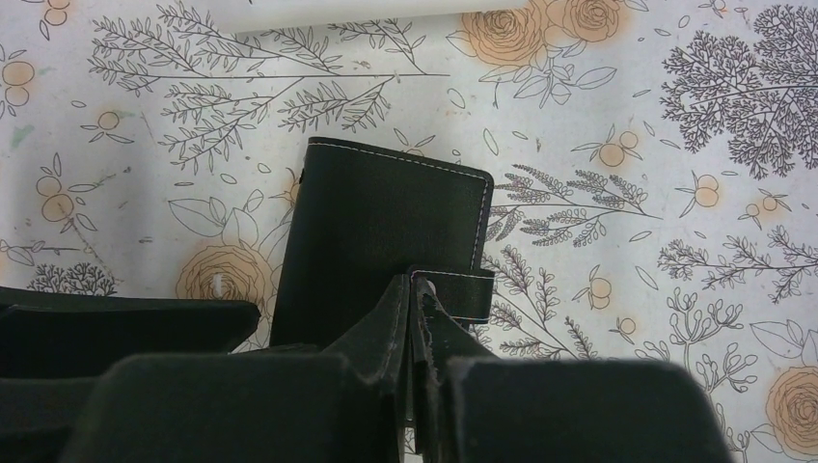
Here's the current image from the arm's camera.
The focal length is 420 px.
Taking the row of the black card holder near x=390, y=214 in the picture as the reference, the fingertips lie below it.
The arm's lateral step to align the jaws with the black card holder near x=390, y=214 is 0.8 centimeters to the left.
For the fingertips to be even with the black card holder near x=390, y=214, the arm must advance 2.9 centimeters.
